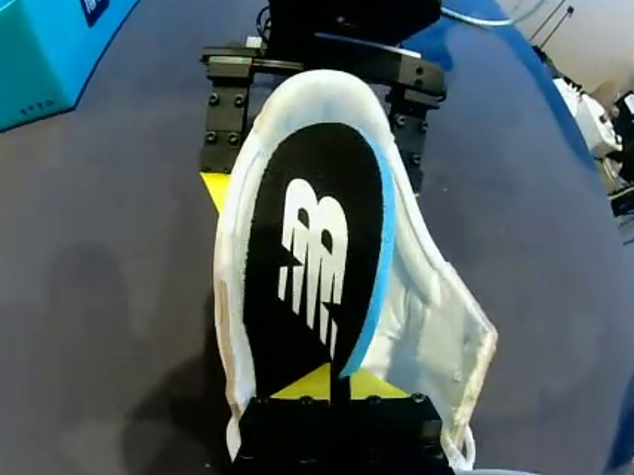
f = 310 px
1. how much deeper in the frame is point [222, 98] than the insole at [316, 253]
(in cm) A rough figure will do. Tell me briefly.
Close to 4 cm.
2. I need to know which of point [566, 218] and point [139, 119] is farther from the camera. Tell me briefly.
Point [566, 218] sits farther back.
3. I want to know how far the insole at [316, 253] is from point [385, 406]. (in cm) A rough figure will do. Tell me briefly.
It's about 5 cm.
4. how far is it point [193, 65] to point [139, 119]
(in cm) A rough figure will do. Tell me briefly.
approx 7 cm
